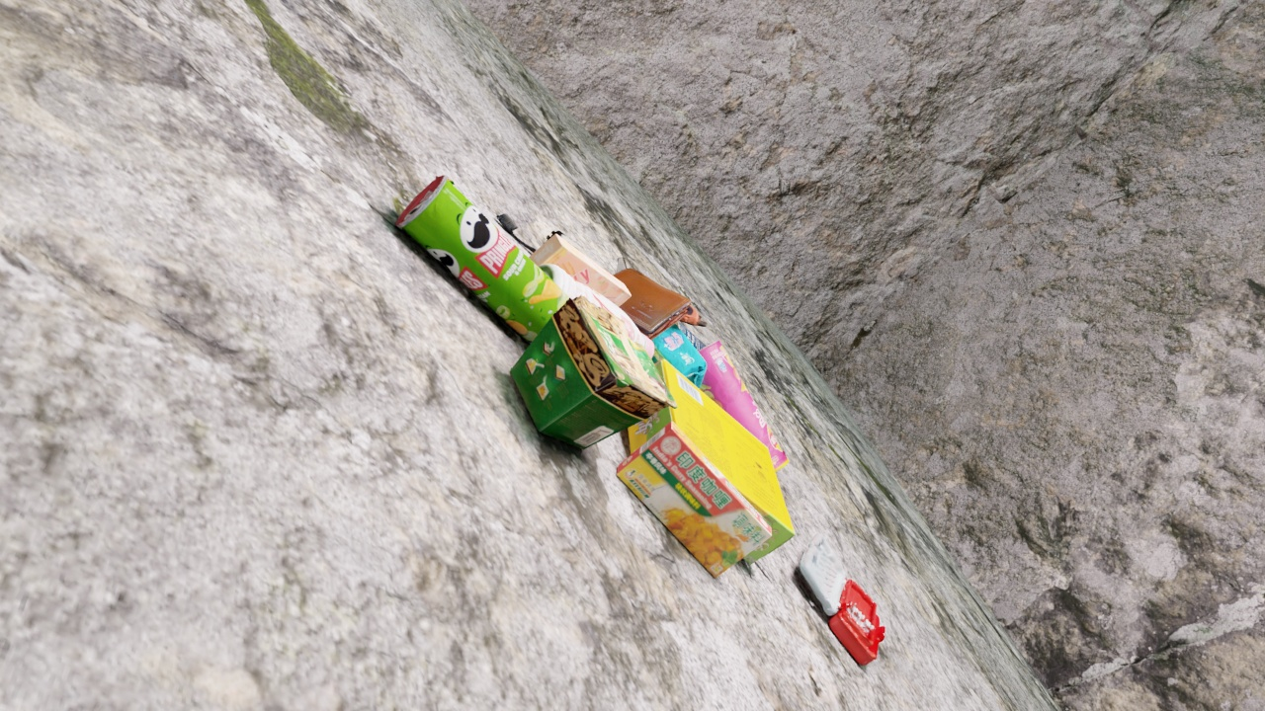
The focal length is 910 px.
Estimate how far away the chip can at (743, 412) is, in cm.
134.8
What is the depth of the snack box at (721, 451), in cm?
105.2
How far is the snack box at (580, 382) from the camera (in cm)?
86.8
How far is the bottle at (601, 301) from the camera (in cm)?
110.1
